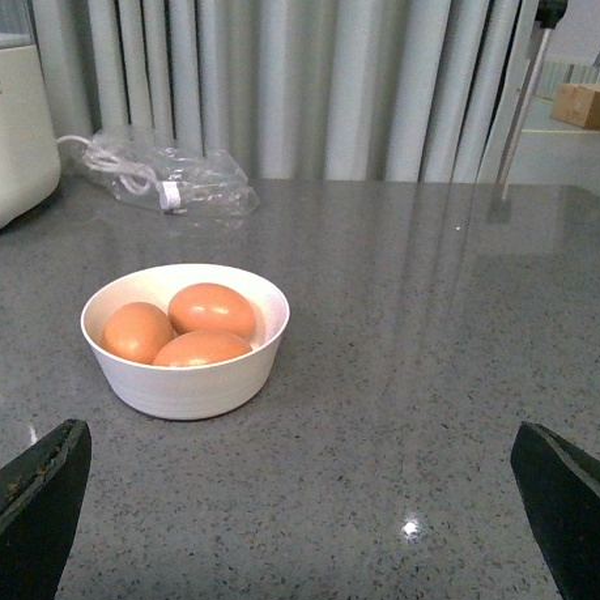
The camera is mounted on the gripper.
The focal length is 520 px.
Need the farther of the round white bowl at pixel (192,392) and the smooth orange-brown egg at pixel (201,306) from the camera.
smooth orange-brown egg
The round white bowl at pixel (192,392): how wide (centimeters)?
10.7
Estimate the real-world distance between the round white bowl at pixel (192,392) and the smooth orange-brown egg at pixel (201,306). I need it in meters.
0.073
